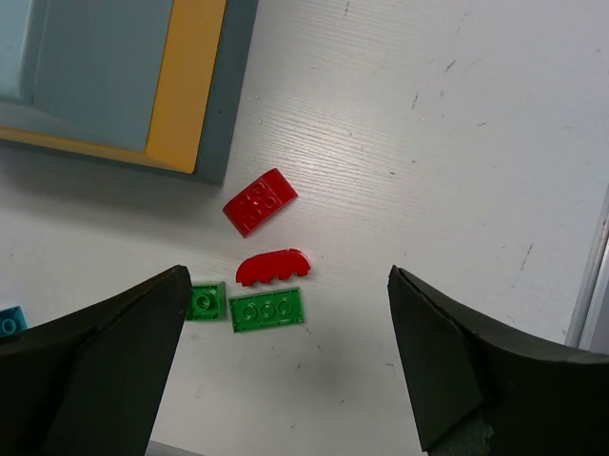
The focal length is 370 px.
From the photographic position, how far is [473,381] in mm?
77

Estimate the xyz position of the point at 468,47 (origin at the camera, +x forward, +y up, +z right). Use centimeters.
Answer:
(33.0, 16.7, 14.7)

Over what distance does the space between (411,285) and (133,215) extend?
29.7 centimetres

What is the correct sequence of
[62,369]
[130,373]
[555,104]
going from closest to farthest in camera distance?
[62,369] → [130,373] → [555,104]

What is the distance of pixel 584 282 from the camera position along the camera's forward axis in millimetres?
334

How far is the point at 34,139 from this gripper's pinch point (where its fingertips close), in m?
0.193

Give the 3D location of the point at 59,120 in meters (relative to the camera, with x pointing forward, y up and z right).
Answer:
(0.125, 0.039, -0.083)

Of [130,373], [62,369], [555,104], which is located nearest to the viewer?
[62,369]

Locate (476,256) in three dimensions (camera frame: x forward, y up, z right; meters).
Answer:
(0.335, -0.020, 0.155)

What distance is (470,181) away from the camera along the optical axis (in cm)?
33.3

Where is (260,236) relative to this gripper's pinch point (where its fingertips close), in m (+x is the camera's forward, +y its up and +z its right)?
(0.192, 0.014, -0.034)

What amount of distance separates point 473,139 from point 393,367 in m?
0.219

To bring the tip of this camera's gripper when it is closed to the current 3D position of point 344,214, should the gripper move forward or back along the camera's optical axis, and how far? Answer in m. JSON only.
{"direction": "forward", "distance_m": 0.189}

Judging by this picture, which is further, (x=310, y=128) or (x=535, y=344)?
(x=310, y=128)

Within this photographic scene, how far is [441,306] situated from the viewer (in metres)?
0.103

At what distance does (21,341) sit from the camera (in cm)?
7.4

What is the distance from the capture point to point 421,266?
337 millimetres

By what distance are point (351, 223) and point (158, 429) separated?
26.6 cm

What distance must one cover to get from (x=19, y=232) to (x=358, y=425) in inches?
14.40

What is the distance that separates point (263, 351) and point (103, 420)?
26.5 cm

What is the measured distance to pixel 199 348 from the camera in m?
0.345

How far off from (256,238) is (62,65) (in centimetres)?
23.4

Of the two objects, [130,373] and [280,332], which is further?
[280,332]

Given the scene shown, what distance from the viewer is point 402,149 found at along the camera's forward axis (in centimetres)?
33.5

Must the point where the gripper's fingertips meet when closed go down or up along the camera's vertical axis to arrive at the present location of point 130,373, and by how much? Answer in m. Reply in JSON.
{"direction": "down", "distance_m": 0.022}

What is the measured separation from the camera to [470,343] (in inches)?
3.15

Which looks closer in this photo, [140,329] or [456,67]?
[140,329]
